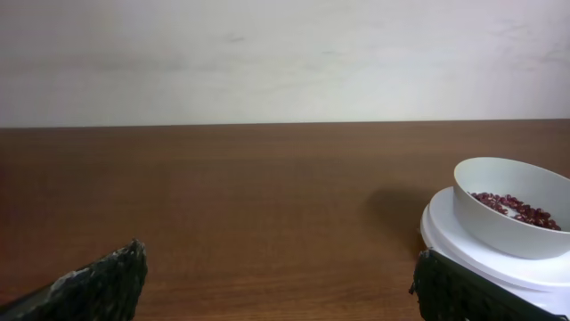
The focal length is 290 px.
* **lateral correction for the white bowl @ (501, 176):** 24.6 cm right
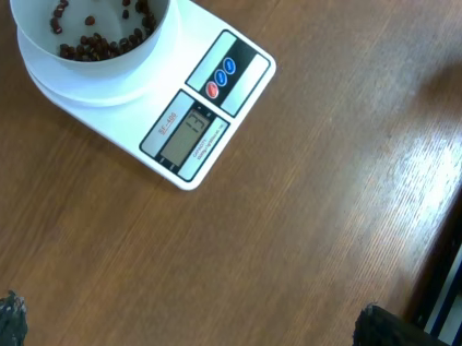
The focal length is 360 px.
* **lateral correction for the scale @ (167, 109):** 2.5 cm left
